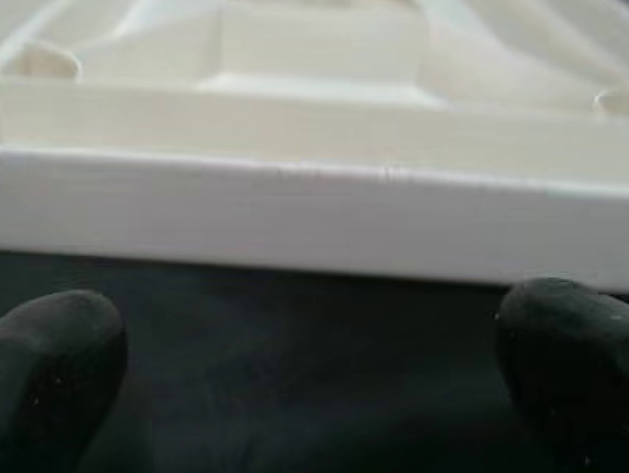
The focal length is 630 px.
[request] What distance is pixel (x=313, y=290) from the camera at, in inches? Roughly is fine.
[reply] About 6 in.
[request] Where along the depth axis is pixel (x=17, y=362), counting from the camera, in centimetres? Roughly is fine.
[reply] I'd estimate 7 cm.
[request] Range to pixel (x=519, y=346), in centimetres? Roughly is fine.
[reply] 10 cm or so.
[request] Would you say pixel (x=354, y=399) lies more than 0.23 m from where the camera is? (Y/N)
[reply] N
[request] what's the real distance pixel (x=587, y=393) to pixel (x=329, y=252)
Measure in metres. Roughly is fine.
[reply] It's about 0.08 m.
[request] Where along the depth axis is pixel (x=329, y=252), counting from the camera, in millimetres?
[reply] It's 151 mm away.
